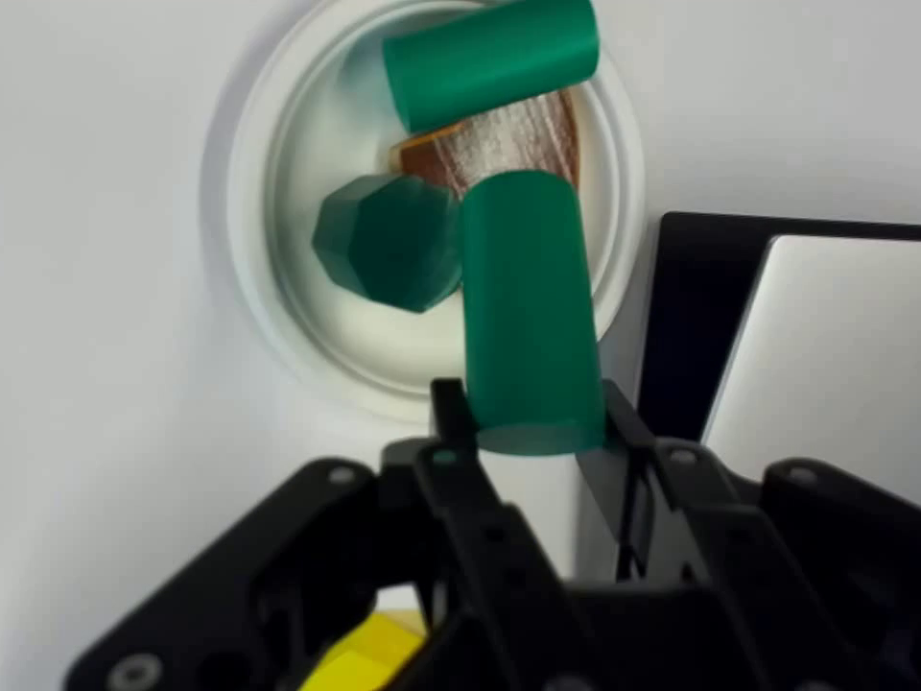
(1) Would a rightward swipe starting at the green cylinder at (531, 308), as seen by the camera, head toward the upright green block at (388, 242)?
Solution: no
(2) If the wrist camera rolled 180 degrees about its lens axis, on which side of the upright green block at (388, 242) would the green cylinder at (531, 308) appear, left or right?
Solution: left
